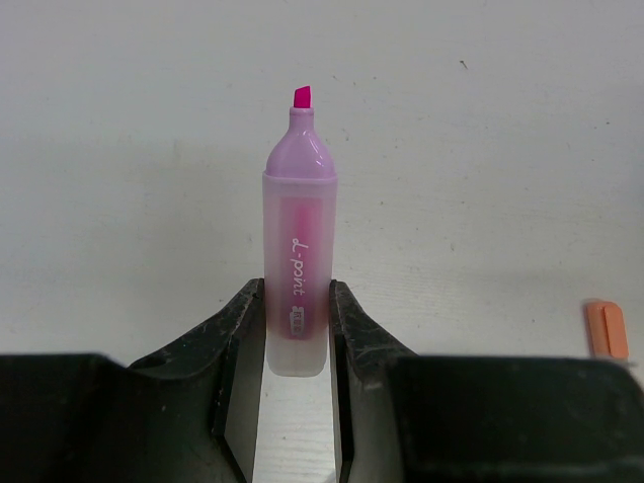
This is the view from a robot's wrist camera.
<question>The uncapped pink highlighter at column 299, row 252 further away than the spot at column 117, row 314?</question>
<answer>no</answer>
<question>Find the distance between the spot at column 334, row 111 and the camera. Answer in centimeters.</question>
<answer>approx. 34.6 cm</answer>
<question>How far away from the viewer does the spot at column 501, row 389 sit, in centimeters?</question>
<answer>approx. 3.3 cm</answer>
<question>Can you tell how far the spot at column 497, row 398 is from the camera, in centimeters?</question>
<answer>approx. 3.2 cm</answer>
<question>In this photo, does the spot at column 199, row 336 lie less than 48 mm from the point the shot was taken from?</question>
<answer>no</answer>
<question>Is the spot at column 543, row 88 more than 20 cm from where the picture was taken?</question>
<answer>yes</answer>
